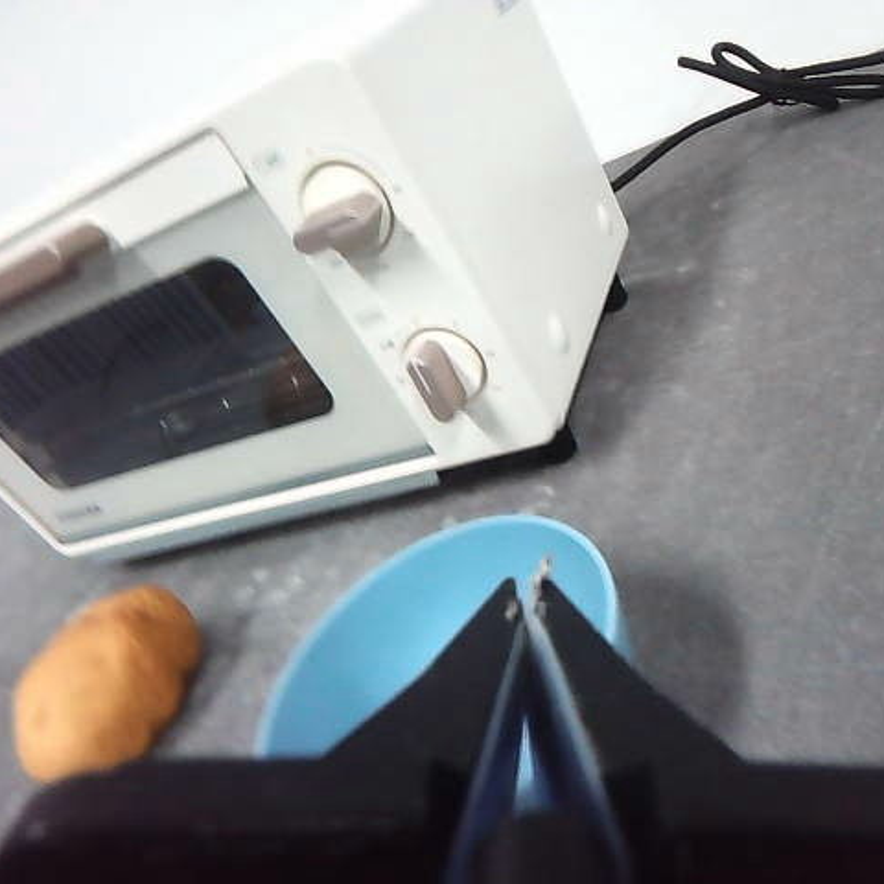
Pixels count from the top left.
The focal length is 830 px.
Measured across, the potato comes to 6.5 cm.
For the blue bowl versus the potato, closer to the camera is the blue bowl.
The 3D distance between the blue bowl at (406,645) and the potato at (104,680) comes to 15.1 cm.
